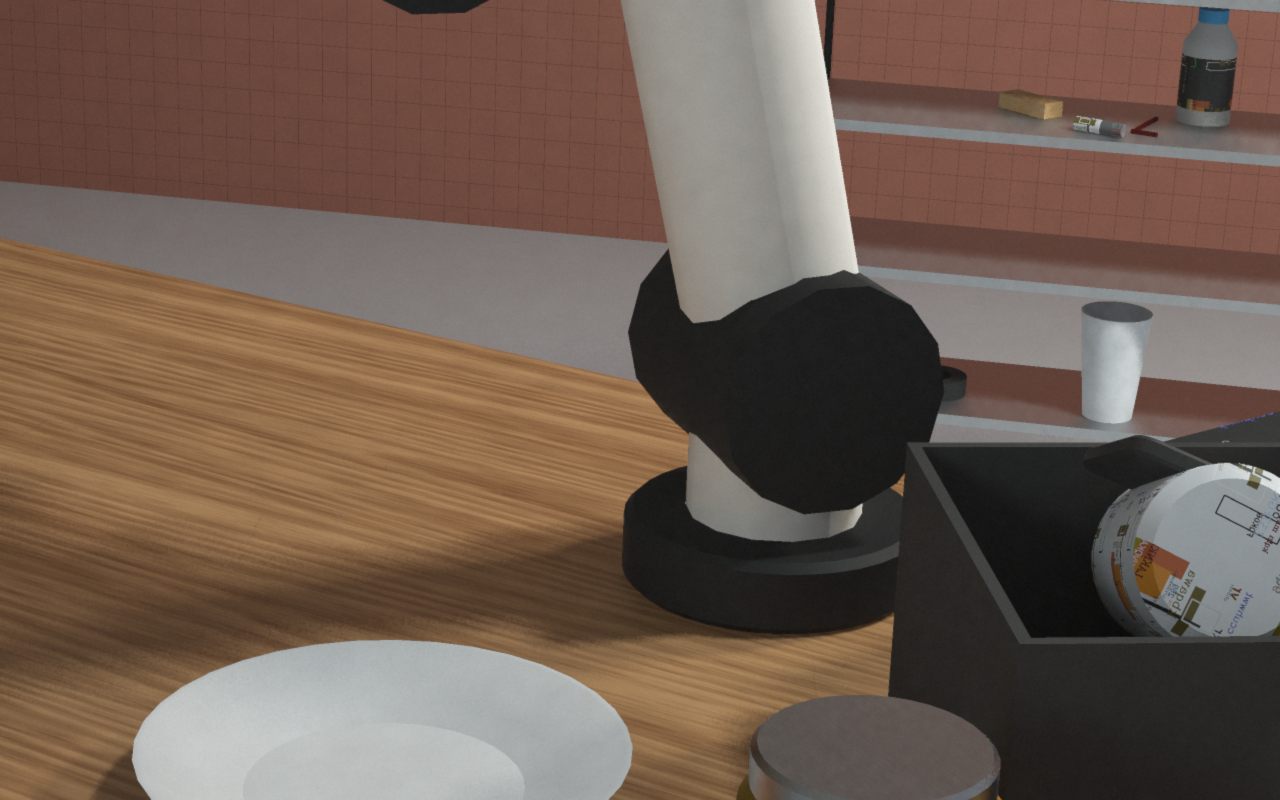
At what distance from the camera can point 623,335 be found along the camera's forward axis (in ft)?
12.802

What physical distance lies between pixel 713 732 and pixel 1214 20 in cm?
169.2

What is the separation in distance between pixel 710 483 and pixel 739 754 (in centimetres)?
17.2

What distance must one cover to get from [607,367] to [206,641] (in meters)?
2.598

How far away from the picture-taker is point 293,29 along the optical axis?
14.433 feet

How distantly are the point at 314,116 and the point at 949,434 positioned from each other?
1415mm

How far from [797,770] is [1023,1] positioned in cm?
347.1

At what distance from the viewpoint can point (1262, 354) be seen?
392.9cm

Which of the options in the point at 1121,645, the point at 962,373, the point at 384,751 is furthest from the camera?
the point at 962,373

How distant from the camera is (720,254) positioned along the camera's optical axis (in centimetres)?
116.6

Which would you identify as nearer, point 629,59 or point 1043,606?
point 1043,606

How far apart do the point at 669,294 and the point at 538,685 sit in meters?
0.220

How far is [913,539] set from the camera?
42.62 inches

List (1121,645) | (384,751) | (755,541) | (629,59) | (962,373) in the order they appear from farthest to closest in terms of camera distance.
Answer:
(629,59) > (962,373) > (755,541) > (384,751) > (1121,645)

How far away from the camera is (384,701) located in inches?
43.33

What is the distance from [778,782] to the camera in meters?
0.783

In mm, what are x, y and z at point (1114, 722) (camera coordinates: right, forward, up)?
(166, 922, -113)

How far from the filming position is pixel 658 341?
1.227m

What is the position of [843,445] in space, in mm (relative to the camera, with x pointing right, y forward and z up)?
(91, 1185, -20)

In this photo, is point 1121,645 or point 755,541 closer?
point 1121,645

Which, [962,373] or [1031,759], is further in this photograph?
[962,373]

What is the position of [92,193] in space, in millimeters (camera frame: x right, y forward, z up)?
(-943, 4544, 356)

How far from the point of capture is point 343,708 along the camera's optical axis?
1.095 m
